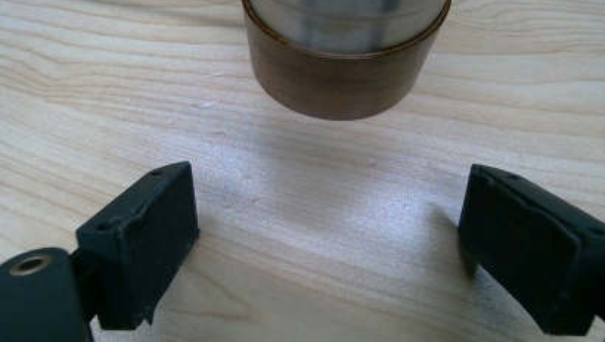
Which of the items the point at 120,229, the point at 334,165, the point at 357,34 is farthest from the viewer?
the point at 334,165

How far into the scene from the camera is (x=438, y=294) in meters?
0.092

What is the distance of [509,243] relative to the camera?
69 millimetres

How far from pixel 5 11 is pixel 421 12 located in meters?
0.180

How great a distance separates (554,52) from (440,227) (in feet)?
0.329

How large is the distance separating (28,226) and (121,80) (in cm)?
6.2

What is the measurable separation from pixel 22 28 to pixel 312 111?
0.444ft

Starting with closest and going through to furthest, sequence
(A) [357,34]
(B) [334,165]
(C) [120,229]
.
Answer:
(C) [120,229] → (A) [357,34] → (B) [334,165]

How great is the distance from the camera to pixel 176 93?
12.4 centimetres

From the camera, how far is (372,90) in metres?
0.105

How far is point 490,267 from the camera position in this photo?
2.96 inches

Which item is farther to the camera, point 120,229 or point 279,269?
point 279,269

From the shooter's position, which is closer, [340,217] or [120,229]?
[120,229]

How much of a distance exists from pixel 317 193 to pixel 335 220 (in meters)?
0.011

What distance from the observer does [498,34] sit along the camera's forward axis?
140 mm

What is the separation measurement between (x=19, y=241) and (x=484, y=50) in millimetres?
184

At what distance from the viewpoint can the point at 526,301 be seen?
64 mm

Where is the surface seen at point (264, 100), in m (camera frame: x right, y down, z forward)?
(-0.014, -0.027, 0.123)

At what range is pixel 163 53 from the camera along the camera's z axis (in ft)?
0.437

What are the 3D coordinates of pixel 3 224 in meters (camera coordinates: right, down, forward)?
(-0.094, 0.017, 0.100)

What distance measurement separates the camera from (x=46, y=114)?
0.119 meters

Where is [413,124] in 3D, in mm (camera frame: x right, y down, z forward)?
(41, -17, 118)

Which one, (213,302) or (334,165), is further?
(334,165)
